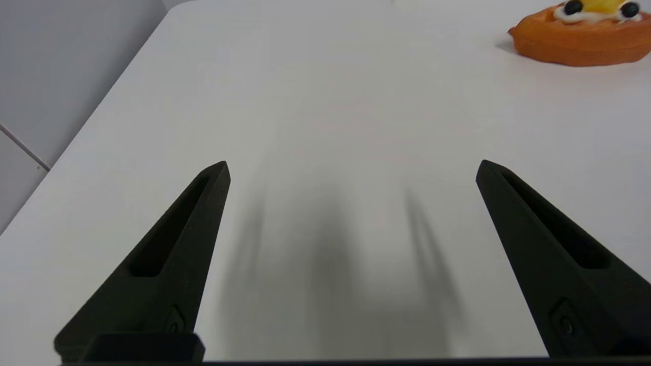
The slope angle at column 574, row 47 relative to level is 88 deg.
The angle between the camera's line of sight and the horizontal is 48 deg.
